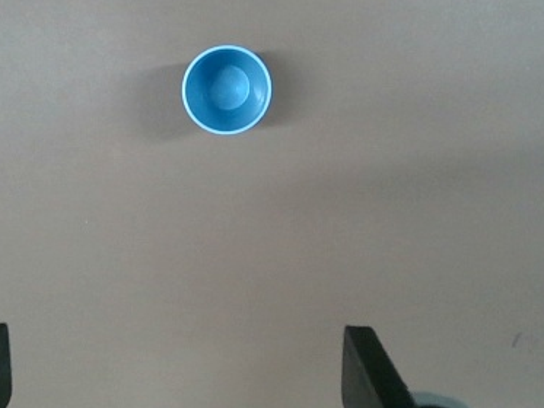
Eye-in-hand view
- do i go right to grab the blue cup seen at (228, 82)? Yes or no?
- Yes.
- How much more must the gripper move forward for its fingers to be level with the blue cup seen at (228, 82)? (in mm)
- Around 421 mm.
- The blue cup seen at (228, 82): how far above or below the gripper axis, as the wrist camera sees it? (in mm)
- Up: 91 mm.
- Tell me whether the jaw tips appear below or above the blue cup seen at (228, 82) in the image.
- Below.
